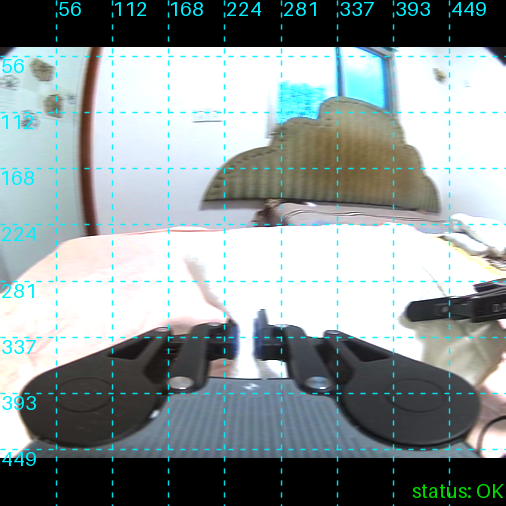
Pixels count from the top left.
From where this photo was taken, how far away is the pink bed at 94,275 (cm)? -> 34.4 cm
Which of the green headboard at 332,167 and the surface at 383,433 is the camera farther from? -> the green headboard at 332,167
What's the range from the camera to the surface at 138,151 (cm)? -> 115.6 cm
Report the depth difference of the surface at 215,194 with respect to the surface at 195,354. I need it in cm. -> 122.9 cm
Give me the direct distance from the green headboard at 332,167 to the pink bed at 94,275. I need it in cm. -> 141.1 cm
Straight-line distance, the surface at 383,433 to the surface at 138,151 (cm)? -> 147.6 cm
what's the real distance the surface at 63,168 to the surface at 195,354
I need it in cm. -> 135.5 cm
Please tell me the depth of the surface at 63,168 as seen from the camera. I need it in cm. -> 87.0 cm
